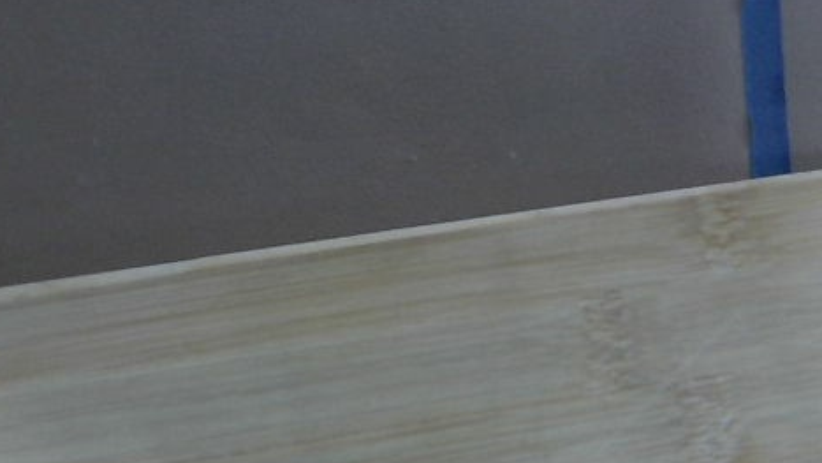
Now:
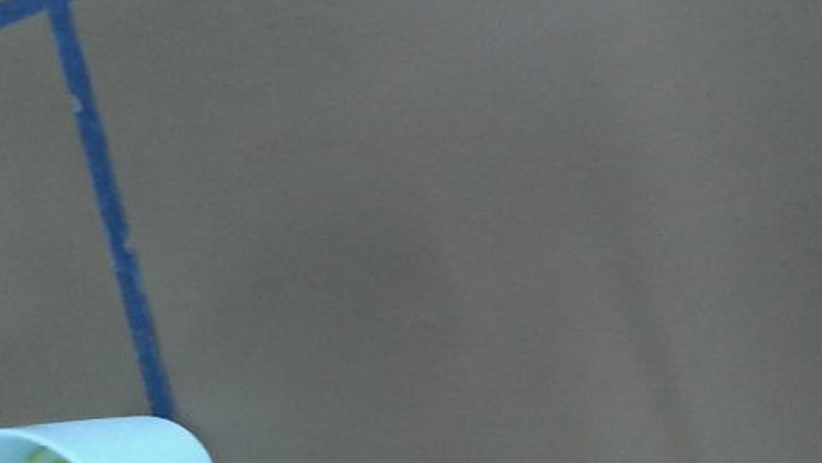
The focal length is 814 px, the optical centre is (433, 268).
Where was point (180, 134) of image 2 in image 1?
out of view
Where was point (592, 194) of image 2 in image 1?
out of view
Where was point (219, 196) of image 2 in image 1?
out of view
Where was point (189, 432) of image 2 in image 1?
out of view
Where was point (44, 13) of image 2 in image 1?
out of view
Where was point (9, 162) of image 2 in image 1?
out of view
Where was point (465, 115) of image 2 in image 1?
out of view
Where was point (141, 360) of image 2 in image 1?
out of view
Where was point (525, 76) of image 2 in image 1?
out of view
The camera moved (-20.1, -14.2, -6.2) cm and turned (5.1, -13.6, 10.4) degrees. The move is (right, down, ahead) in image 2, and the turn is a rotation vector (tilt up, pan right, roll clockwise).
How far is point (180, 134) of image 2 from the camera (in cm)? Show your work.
Same point in image 1: out of view, so can't triangulate
Depth by eye ≈ 30.9 cm
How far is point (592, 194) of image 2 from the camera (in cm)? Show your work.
Same point in image 1: out of view, so can't triangulate
Depth by eye ≈ 28.6 cm
